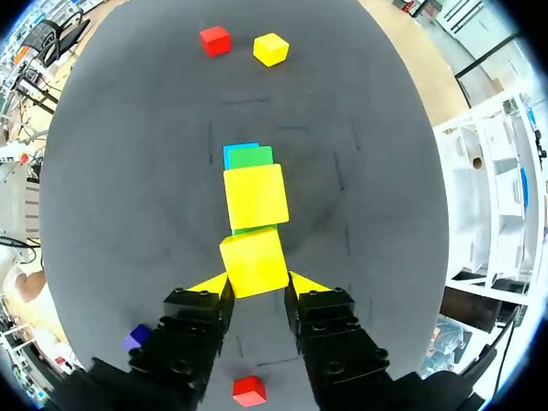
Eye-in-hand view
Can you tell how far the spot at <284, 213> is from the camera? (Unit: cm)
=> Depth: 9.8 cm.
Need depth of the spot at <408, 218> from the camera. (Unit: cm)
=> Approximately 21.1 cm.
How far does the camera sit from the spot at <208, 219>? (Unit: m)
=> I'd estimate 0.178 m.
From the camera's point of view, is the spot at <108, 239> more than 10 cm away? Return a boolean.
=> True
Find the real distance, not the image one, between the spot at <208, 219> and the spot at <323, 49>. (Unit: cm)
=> Estimated: 28.1 cm.
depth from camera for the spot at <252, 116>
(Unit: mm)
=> Close to 190 mm.
